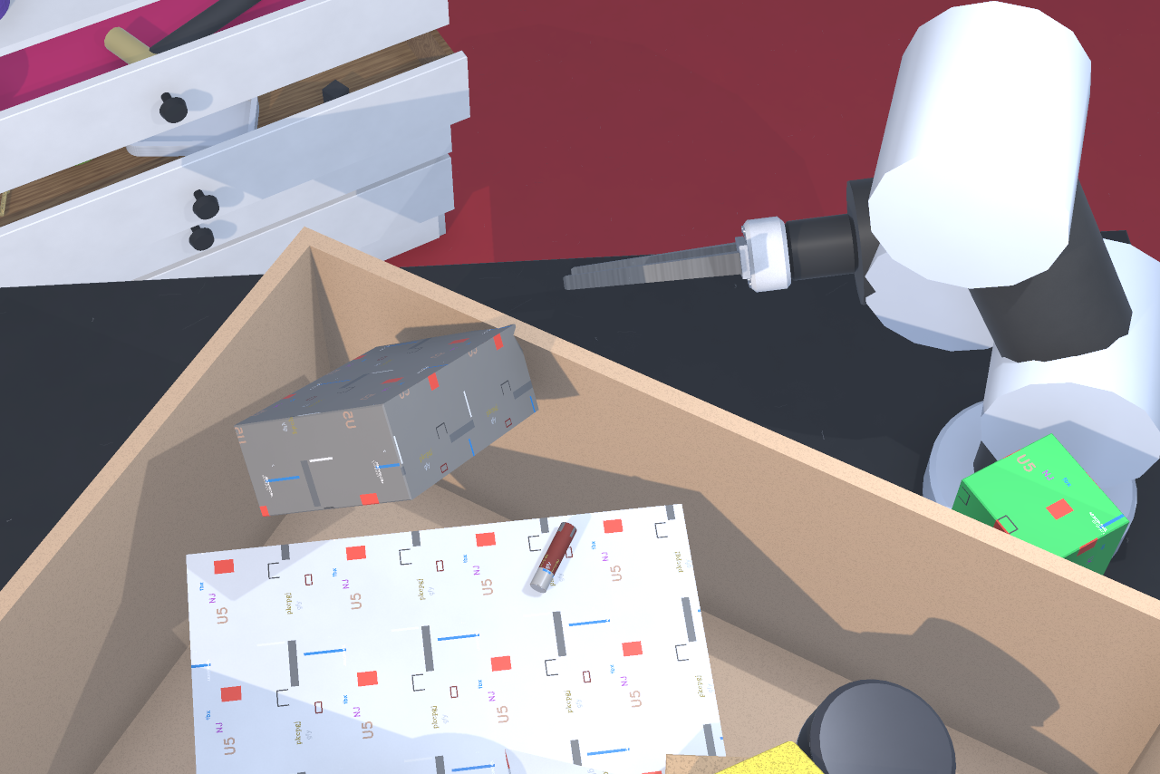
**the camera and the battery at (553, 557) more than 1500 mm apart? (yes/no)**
No.

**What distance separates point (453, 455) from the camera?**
~1008 mm.

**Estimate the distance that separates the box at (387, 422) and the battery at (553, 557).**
~157 mm.

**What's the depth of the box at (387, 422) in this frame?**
~957 mm.

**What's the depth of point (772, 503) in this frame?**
~1077 mm.

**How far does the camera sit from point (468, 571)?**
~1062 mm.

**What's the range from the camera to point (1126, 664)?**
~1020 mm.

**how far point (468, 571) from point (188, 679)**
~241 mm.

